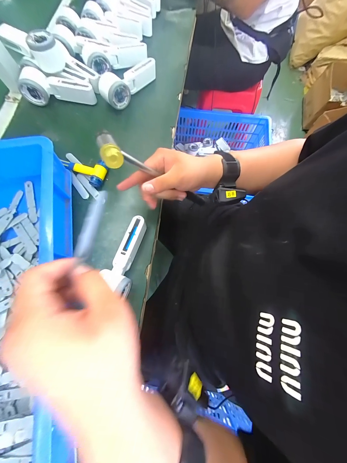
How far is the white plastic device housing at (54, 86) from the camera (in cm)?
42.5
